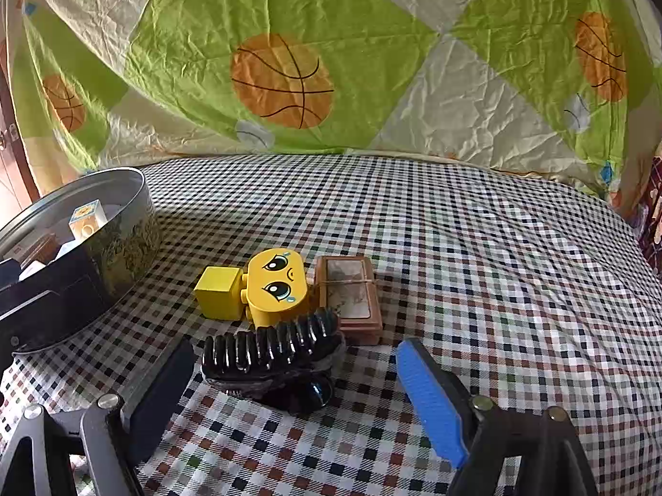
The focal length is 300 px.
Calculate the distance from the brown banded pack at (x=351, y=295) to the yellow face block at (x=262, y=290).
=> About 0.06 m
Who is nearer to the camera, the basketball-print sheet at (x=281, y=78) or the brown banded pack?
=> The brown banded pack
Give your best guess for how wide the brown banded pack is.
=> About 0.04 m
